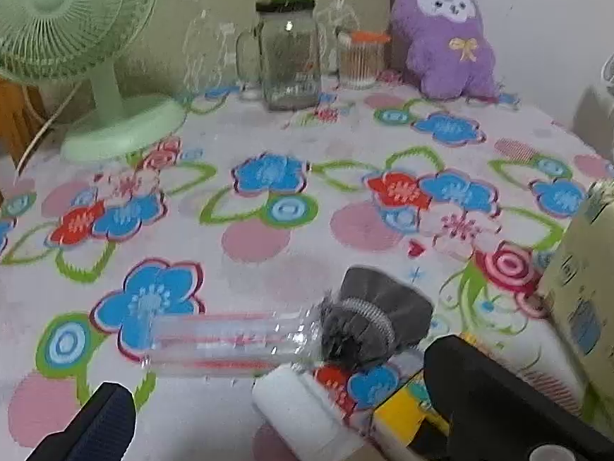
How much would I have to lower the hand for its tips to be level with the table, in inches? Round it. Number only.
4
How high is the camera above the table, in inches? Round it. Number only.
8
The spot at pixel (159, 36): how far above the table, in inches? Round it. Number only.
4
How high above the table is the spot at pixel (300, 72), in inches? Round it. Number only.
2
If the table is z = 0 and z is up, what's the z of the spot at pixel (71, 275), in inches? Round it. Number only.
0
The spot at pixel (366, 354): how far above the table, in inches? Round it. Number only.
1
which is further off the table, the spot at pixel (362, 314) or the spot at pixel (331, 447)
spot at pixel (362, 314)
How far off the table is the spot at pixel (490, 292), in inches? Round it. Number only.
0
